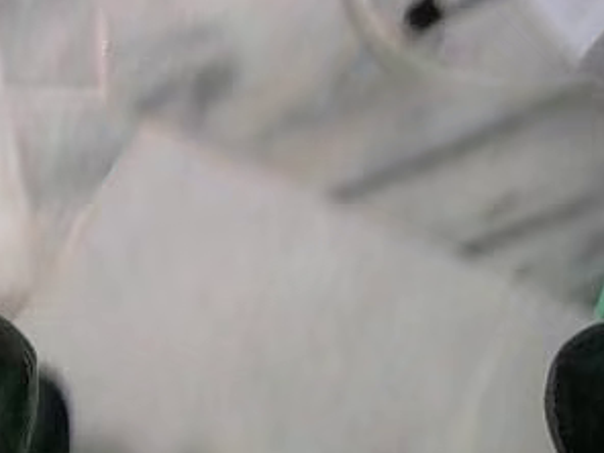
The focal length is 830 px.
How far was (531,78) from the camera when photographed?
0.79m

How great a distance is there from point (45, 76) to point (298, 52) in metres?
0.21

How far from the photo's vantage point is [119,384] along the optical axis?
626 millimetres

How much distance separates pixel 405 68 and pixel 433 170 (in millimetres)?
92

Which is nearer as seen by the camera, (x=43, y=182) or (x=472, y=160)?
(x=43, y=182)

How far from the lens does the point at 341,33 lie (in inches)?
28.62

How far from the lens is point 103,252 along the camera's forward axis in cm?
63.7

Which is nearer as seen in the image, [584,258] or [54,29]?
[54,29]

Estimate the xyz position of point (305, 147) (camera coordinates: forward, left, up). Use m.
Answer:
(0.706, -0.001, 0.065)

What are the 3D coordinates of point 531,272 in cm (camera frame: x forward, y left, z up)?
(77.5, -20.9, -4.4)

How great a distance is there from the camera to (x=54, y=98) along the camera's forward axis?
640 mm

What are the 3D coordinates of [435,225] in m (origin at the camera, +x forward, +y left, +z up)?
(0.743, -0.116, -0.001)

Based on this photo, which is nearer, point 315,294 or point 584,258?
point 315,294

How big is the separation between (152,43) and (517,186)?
35.2 centimetres

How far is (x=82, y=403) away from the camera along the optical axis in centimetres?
61.5

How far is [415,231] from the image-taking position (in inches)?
28.91

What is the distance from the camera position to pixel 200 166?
67.3 cm

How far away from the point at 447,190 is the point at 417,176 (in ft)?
0.11

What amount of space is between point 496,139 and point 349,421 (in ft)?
0.95

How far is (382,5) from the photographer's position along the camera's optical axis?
741 mm

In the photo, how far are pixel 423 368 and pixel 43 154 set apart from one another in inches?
14.37
